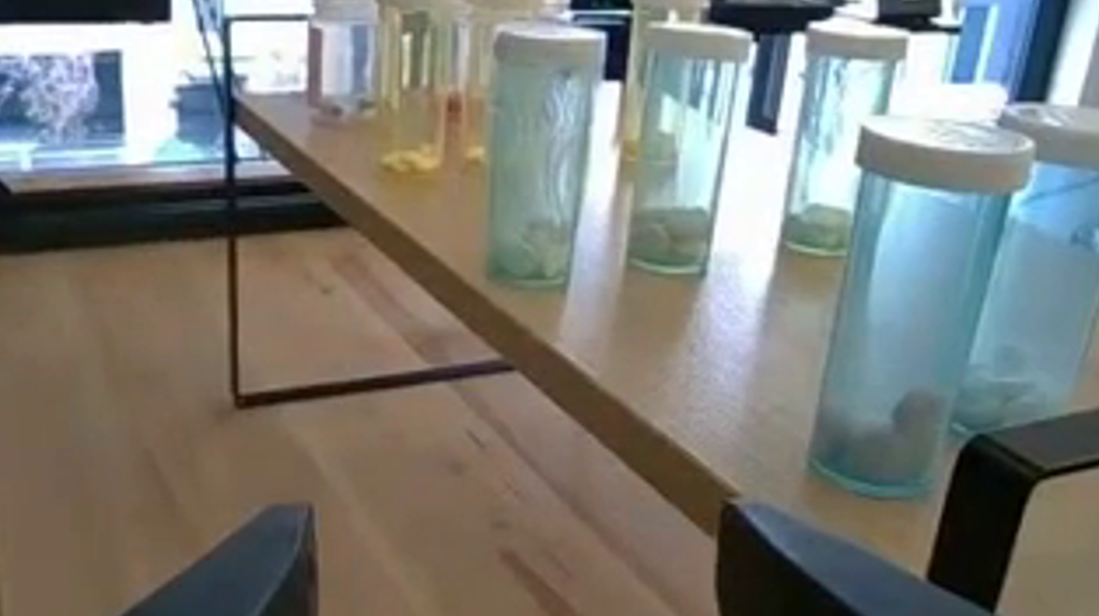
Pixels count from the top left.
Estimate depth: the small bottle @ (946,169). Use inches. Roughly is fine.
~8 in

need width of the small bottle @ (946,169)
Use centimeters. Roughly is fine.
~2 cm

